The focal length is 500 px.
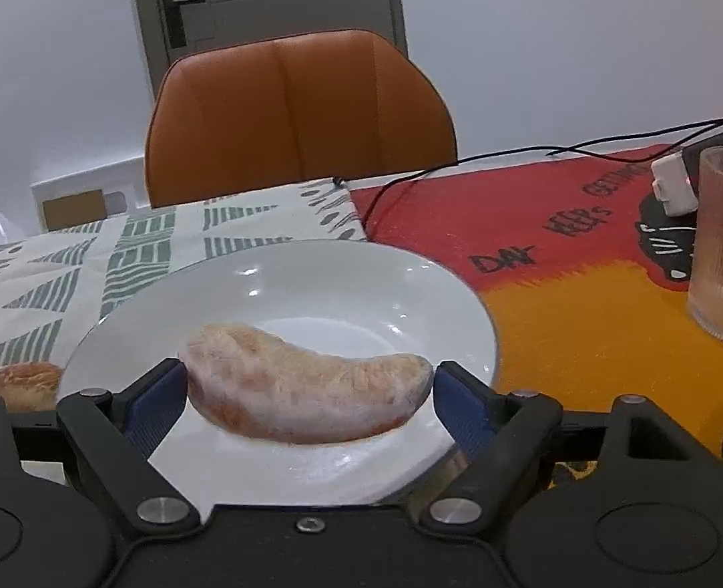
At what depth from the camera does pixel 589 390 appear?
23.4 centimetres

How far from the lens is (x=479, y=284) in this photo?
33.1 centimetres

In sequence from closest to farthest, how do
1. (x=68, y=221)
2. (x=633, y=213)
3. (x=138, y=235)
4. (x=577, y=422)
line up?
1. (x=577, y=422)
2. (x=633, y=213)
3. (x=138, y=235)
4. (x=68, y=221)

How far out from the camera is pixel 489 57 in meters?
1.088

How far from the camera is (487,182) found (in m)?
0.491

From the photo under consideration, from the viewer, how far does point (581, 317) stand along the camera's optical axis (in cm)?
28.5

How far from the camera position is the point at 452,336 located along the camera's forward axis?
0.230 metres

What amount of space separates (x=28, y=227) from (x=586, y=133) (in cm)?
180.6

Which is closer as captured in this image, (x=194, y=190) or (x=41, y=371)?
(x=41, y=371)

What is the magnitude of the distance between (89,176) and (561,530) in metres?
1.785

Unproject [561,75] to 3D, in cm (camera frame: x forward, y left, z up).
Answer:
(84.3, -39.6, 40.8)

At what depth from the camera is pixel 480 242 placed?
0.381 m

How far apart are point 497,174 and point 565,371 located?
0.309 meters

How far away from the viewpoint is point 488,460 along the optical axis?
0.240 ft

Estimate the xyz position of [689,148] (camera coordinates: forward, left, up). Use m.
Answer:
(0.349, -0.287, 0.116)

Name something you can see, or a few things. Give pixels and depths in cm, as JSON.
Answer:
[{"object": "sausage", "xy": [304, 391], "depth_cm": 12.1}, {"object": "plate", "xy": [297, 274], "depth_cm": 29.9}]

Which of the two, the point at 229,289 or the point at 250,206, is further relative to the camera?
the point at 250,206

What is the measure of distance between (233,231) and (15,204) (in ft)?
5.232
